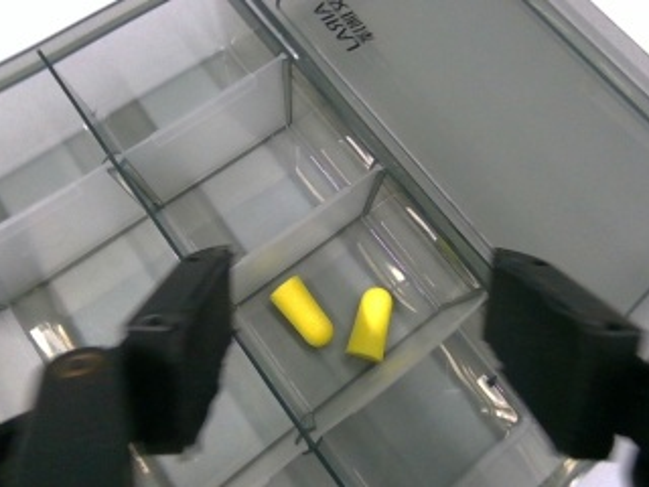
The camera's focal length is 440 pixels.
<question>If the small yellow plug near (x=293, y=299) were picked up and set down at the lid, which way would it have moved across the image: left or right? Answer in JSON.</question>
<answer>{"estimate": "right"}</answer>
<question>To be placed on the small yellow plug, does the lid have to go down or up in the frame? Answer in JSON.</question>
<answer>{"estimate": "down"}</answer>
